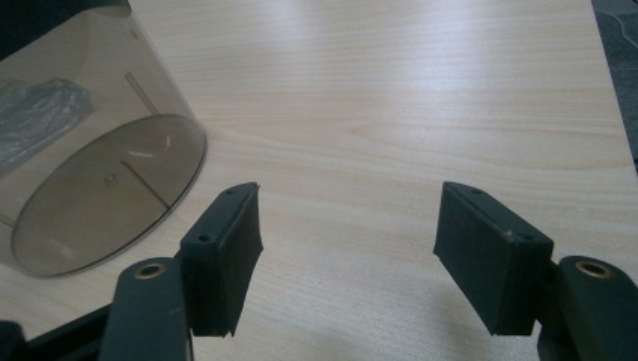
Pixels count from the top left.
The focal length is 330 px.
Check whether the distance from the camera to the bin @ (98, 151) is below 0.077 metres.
No
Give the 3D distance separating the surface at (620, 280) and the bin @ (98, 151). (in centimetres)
19.2 centimetres or so.
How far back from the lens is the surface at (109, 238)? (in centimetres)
17.3 centimetres.
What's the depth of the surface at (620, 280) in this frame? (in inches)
It's 2.4 inches away.
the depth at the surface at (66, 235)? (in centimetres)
The surface at (66, 235) sits about 16.5 centimetres away.
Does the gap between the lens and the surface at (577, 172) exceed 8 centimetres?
Yes
